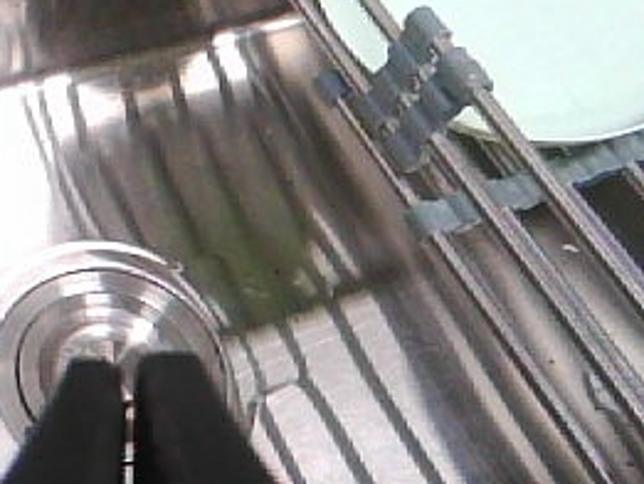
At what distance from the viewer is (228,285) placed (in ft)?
2.03

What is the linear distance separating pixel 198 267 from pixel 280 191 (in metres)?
0.07

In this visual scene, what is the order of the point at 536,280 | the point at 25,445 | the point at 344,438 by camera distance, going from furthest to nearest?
the point at 344,438, the point at 536,280, the point at 25,445

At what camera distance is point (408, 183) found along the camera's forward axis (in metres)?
0.51

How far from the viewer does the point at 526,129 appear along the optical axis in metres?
0.53

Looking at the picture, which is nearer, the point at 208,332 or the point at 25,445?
the point at 25,445

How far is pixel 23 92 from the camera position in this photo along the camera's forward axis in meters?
0.63

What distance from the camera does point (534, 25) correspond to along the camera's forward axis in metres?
0.56

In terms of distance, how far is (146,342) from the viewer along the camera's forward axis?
58.5 centimetres

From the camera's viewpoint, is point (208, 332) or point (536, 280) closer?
point (536, 280)

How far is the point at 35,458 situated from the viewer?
0.305 feet

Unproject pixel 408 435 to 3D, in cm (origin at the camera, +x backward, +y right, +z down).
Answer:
(-60.6, 3.9, 9.2)

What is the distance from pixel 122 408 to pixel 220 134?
1.857ft

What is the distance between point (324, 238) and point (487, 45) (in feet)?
0.50

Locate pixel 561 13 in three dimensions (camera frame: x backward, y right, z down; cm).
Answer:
(-56.1, 10.5, -10.3)

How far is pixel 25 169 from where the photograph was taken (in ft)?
2.00

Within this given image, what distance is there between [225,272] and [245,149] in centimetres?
7.9

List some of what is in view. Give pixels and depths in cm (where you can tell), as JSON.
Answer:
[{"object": "round drain", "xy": [99, 346]}, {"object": "rack", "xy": [556, 188], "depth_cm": 43.6}]
